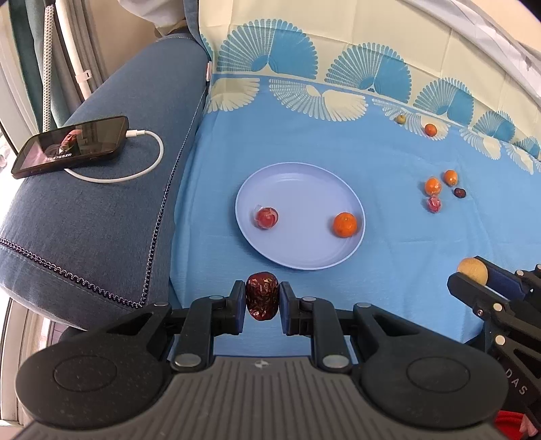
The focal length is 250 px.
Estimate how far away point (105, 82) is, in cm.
34.1
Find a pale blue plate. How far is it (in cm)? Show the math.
Pixel: (304, 250)
Edge pixels: (237, 195), (362, 237)
Span in pixels = √((362 − 237)² + (237 − 195)²) = 132 px
True span ≈ 20.0 cm
Distance = focal length × true span / span in pixels = 250 × 20.0 / 132 = 37.9 cm
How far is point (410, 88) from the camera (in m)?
0.584
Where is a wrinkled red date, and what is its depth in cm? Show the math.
Pixel: (262, 295)
Edge pixels: (262, 271), (262, 321)
Span in pixels = 321 − 271 = 50 px
True span ≈ 2.9 cm
Distance = focal length × true span / span in pixels = 250 × 2.9 / 50 = 14.5 cm
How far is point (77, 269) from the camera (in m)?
0.181
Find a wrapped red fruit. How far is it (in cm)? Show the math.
Pixel: (266, 217)
Edge pixels: (254, 218), (278, 218)
Span in pixels = 278 − 254 = 24 px
True span ≈ 3.4 cm
Distance = focal length × true span / span in pixels = 250 × 3.4 / 24 = 35.4 cm
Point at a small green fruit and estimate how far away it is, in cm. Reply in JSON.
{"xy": [401, 118], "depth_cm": 56.9}
